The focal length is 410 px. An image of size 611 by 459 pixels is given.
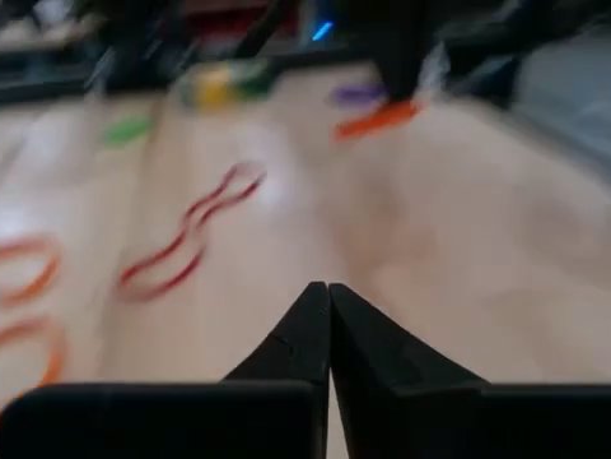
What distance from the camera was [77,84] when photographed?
0.537 m

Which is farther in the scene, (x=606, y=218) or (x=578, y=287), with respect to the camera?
(x=606, y=218)

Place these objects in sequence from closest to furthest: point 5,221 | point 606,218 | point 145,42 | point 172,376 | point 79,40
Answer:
point 172,376 → point 606,218 → point 5,221 → point 145,42 → point 79,40

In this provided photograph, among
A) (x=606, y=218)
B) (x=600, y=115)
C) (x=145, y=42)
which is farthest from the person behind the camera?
(x=600, y=115)

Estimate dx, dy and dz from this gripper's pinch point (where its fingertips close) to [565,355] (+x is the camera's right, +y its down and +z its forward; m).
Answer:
(0.102, 0.032, 0.064)

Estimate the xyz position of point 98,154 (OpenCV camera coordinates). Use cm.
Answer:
(-19.3, -6.9, 37.7)

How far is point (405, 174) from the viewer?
12.35 inches

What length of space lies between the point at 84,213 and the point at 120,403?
0.294m

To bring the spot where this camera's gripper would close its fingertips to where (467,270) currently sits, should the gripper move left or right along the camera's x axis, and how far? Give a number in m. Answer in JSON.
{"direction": "right", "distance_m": 0.080}

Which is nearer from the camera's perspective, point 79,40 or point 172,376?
point 172,376

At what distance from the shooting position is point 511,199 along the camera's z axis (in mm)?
277

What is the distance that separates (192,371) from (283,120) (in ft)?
1.005

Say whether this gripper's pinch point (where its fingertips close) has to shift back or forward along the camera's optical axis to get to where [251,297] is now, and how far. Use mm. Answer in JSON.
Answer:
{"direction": "forward", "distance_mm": 101}

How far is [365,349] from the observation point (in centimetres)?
7.0

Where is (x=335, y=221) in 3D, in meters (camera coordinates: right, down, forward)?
(0.019, -0.005, 0.267)

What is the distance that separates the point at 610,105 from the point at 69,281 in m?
3.156

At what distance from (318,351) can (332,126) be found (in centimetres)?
35.4

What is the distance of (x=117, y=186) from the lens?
1.053 feet

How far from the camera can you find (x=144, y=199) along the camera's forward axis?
0.988 ft

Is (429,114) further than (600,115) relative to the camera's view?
No

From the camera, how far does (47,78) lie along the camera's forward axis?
1.831ft

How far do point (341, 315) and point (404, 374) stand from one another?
0.025m

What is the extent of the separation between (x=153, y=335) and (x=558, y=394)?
0.610 ft

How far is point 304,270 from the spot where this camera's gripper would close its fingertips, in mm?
117

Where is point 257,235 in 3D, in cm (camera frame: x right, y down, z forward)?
(-3.0, 0.4, 25.7)

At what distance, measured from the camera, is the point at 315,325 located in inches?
3.11

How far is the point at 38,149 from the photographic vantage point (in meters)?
0.394
